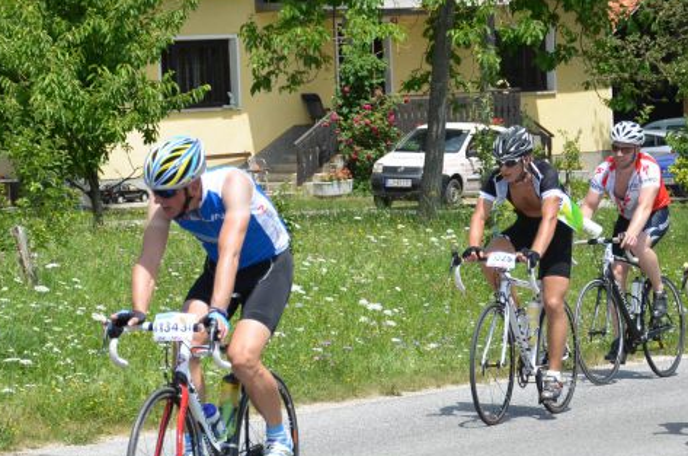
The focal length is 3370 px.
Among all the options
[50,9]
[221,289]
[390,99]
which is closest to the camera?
[221,289]

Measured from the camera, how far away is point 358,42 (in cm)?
5346

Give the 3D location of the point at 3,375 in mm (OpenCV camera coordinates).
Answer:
(-2399, 1036, 23692)

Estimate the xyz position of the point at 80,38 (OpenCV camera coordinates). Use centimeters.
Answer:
(-311, -223, 3968)

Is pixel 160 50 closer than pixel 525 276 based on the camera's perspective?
No

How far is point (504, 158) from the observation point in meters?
21.7

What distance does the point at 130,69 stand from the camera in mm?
40593

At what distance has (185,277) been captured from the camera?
33881 mm

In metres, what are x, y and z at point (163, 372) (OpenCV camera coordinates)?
(-1.25, 1.00, 23.24)

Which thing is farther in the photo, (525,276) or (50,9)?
(50,9)

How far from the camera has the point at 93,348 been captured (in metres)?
25.6

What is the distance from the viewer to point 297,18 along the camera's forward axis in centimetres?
5470

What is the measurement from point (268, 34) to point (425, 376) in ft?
98.1

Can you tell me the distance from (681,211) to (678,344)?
101ft

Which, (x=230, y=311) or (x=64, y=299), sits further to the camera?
(x=64, y=299)

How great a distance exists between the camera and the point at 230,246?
1422cm

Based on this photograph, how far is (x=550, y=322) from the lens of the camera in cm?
2235

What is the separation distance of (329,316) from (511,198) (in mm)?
7183

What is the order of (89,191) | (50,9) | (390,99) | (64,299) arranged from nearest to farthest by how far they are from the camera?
(64,299), (50,9), (89,191), (390,99)

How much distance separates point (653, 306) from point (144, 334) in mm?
4083

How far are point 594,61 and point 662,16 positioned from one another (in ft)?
14.2

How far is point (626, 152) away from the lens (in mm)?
25498

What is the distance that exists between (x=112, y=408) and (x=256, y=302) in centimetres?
686
